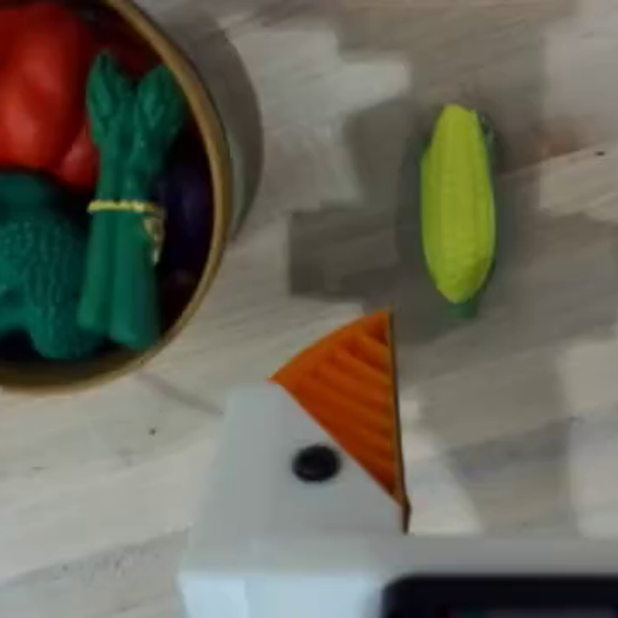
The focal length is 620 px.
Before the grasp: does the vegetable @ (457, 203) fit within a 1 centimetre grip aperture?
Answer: no
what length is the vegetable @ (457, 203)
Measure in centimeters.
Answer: about 9.2 centimetres
